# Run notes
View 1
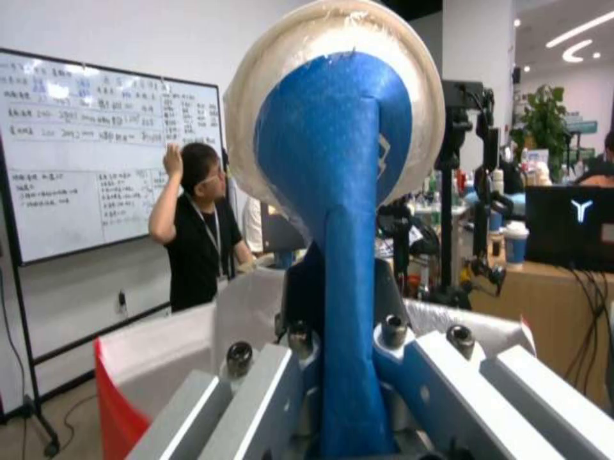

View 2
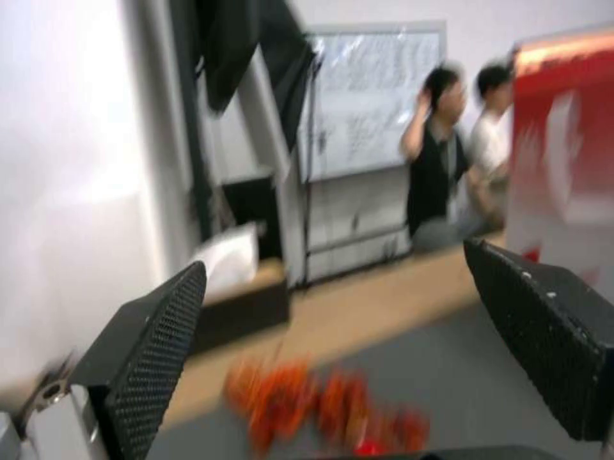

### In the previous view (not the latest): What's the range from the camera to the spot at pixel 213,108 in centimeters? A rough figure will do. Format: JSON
{"result_cm": 281}

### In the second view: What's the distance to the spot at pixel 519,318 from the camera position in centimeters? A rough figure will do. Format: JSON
{"result_cm": 9}

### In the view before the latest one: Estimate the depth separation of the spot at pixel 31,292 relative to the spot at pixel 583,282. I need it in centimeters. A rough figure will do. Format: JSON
{"result_cm": 74}

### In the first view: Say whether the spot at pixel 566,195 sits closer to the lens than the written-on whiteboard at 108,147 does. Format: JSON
{"result": true}

